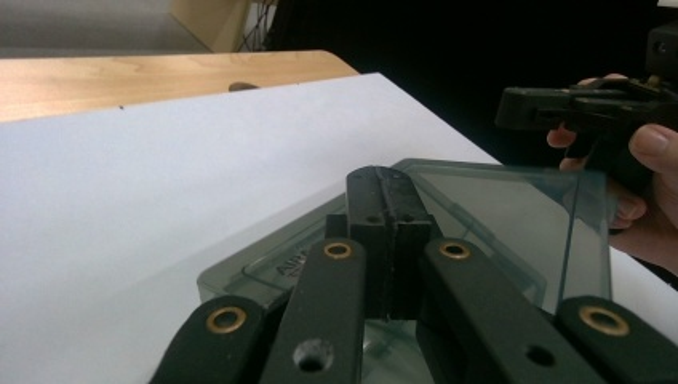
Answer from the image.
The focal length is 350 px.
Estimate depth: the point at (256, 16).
168.3 centimeters from the camera.

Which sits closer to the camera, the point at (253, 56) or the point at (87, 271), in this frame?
Looks like the point at (87, 271).

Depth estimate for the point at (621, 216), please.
24.6 centimeters.

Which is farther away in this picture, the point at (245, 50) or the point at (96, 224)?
Farther: the point at (245, 50)

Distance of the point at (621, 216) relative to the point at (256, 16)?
I get 178.4 centimeters.

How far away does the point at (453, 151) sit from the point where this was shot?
45.5 centimeters.

